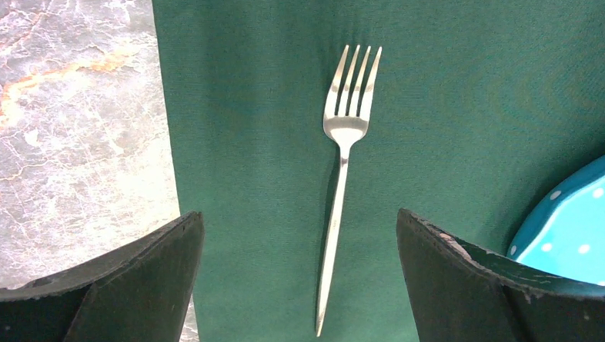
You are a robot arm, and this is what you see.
nearer the camera, pixel <10, 183> or pixel <212, 33>: Pixel <212, 33>
nearer the camera, pixel <398, 38> or pixel <36, 240>: Pixel <398, 38>
pixel <580, 90> depth estimate: 19.8cm
pixel <137, 44> distance to camera: 17.7cm
measured depth of pixel <207, 119>: 19.1cm
